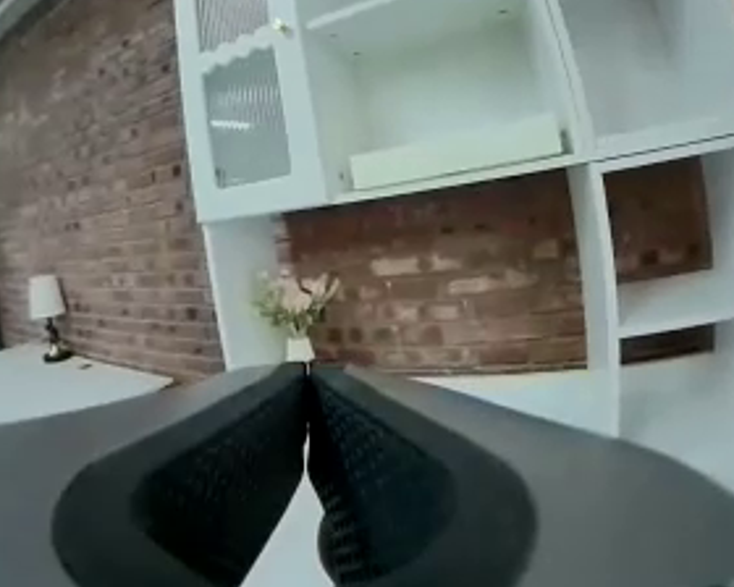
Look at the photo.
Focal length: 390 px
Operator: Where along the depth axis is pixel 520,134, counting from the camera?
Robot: 52.7 cm
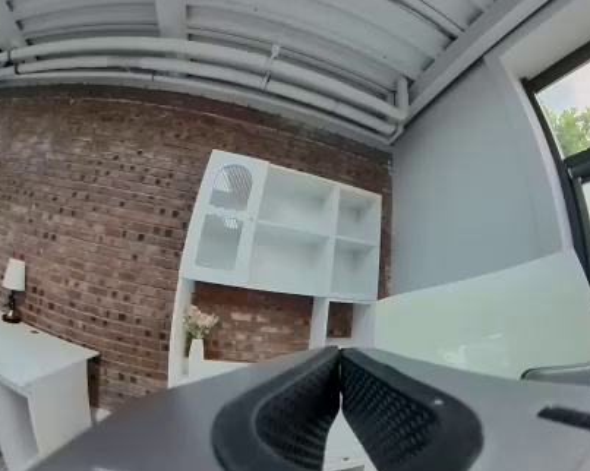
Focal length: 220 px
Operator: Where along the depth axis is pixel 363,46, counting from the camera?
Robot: 131.8 cm
